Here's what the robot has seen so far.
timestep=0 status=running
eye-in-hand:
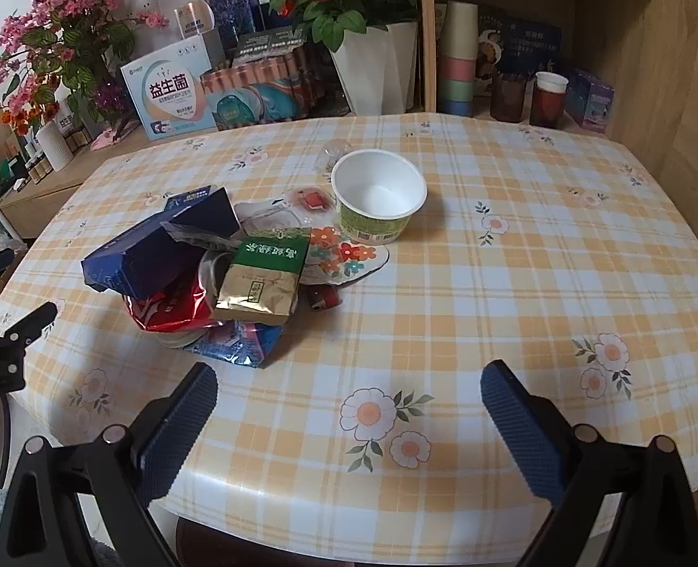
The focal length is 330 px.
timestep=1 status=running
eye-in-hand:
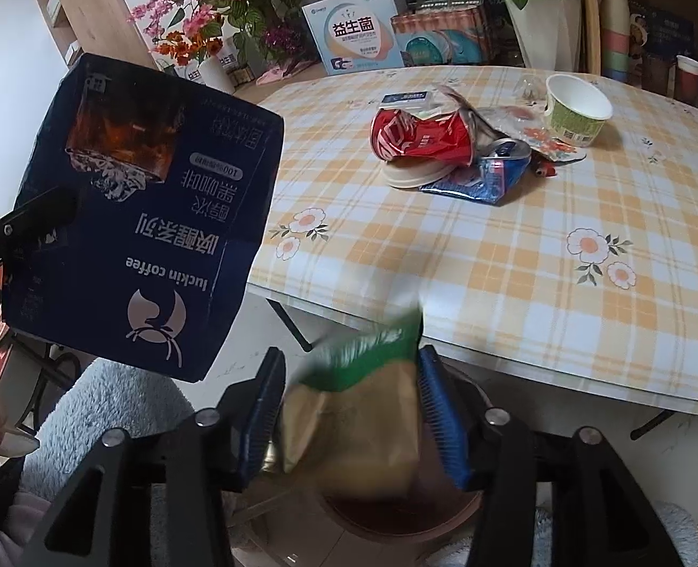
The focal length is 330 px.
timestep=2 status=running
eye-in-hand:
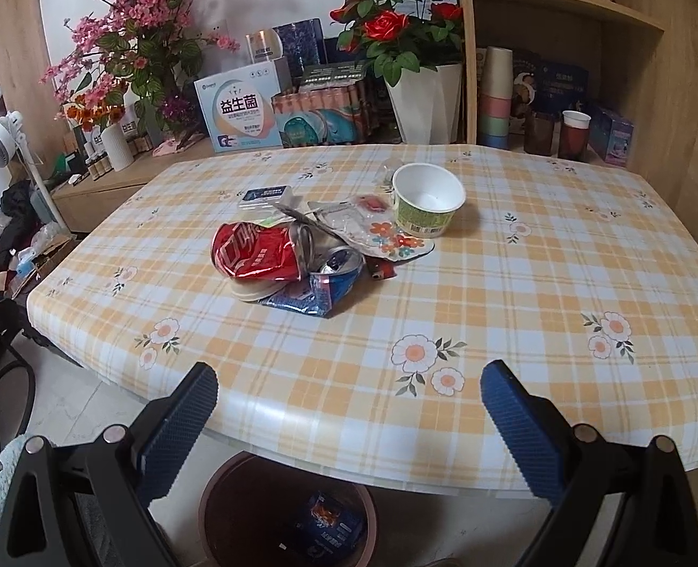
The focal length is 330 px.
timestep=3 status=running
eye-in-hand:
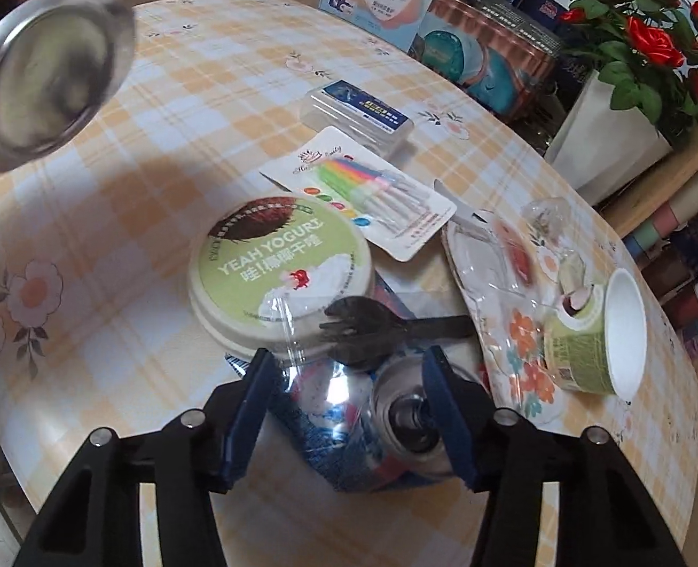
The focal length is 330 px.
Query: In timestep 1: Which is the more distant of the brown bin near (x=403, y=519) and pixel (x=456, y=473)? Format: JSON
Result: {"answer": "brown bin near (x=403, y=519)"}
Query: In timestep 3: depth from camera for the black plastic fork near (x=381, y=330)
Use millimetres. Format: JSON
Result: {"answer_mm": 142}
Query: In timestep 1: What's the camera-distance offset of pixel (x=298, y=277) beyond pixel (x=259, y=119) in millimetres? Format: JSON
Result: {"answer_mm": 154}
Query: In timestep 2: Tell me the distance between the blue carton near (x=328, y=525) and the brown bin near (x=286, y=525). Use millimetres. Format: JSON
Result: {"answer_mm": 88}
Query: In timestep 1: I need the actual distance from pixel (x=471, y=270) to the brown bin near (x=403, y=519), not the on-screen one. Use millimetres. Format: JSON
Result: {"answer_mm": 335}
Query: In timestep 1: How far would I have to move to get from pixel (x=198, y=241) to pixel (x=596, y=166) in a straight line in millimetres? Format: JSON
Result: {"answer_mm": 375}
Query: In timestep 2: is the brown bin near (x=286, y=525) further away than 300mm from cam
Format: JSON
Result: {"answer": true}
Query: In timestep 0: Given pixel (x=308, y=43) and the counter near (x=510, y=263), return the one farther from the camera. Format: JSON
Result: {"answer": "pixel (x=308, y=43)"}
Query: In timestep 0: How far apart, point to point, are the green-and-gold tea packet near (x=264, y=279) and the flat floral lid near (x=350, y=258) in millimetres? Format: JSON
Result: {"answer_mm": 97}
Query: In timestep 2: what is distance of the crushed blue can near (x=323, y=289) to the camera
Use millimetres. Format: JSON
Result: {"answer_mm": 302}
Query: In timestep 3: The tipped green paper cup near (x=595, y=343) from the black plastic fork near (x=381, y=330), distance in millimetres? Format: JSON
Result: {"answer_mm": 127}
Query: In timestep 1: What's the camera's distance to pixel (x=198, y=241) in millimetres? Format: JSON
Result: {"answer_mm": 160}
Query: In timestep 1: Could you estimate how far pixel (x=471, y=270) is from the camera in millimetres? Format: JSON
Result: {"answer_mm": 237}
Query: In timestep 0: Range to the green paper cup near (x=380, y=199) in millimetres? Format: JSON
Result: {"answer_mm": 309}
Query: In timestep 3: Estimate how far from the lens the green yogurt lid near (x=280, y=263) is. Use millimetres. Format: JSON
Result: {"answer_mm": 146}
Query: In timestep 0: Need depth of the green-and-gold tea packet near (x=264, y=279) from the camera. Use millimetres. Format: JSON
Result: {"answer_mm": 234}
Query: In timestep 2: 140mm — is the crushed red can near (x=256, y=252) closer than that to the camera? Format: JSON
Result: {"answer": false}
